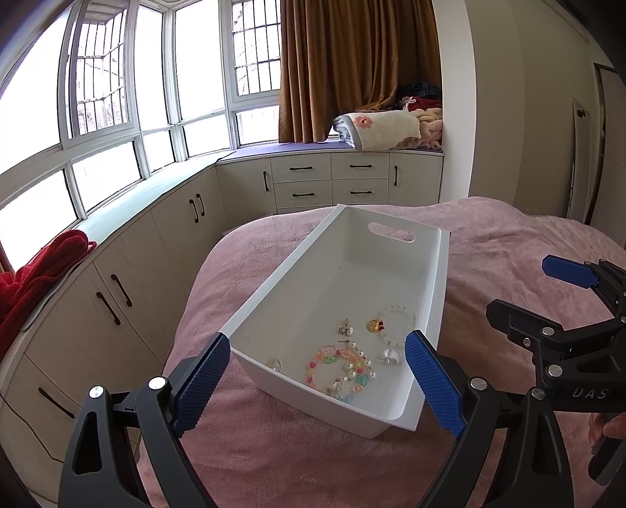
the pink bed @ 274,461 z distance from camera - 7in
camera-to-white bin @ 438,289 distance - 9in
the jewelry @ 348,365 vs pixel 437,398 farther - The jewelry @ 348,365
closer: pixel 383,325 or pixel 403,444 - Pixel 403,444
camera range to pixel 413,80 - 50in
